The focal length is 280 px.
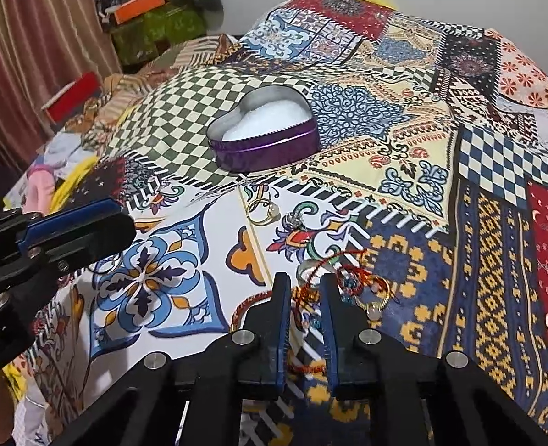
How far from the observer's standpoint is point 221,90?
1.069 feet

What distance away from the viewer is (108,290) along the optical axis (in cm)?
15.0

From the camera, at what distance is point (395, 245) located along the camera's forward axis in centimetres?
15.9

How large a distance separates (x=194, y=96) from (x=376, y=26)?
48.7 cm

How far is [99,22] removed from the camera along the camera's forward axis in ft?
3.833

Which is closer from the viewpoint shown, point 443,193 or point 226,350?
point 226,350

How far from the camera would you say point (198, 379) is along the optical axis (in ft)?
0.212

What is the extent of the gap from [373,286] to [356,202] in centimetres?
6.1

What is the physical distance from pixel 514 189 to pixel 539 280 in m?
0.097

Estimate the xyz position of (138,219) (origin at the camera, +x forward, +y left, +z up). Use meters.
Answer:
(0.216, 0.112, 0.002)

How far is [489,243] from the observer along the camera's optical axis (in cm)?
16.6

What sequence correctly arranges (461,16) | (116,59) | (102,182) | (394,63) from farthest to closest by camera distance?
1. (116,59)
2. (461,16)
3. (394,63)
4. (102,182)

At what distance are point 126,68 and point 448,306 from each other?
2.021 metres

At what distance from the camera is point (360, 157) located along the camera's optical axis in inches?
8.00

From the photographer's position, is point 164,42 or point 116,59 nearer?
point 164,42

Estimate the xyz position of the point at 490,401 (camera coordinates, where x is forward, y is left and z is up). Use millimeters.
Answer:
(44, -52, -45)

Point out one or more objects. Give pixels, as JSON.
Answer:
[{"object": "pale stone", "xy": [371, 307]}, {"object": "gold ring", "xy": [261, 212]}]

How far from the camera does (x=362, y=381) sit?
66 millimetres
